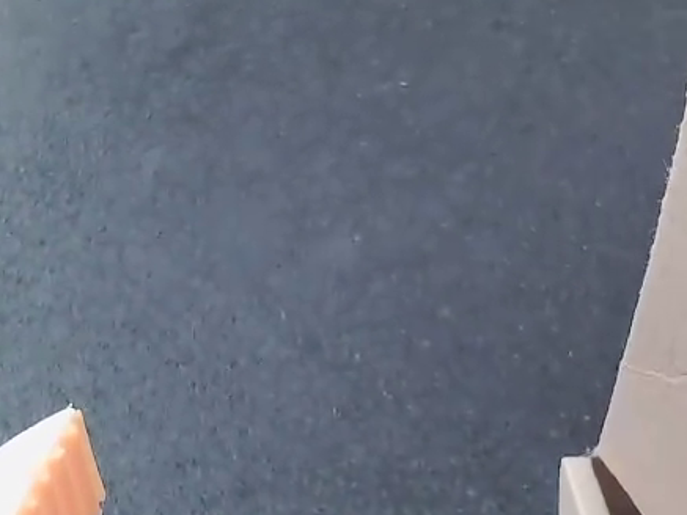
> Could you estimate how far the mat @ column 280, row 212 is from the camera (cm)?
30.7 centimeters
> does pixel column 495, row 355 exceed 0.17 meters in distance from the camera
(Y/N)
Y
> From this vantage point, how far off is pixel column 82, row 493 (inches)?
4.8 inches
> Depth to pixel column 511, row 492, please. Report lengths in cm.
25.5 centimeters
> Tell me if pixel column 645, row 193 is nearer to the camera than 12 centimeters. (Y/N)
N
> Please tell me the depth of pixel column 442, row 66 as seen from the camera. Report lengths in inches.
12.8 inches
